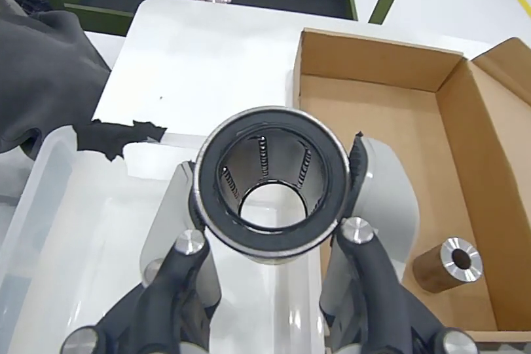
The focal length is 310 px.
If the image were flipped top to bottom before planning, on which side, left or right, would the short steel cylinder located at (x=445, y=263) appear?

Right

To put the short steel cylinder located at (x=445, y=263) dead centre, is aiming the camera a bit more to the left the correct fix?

No

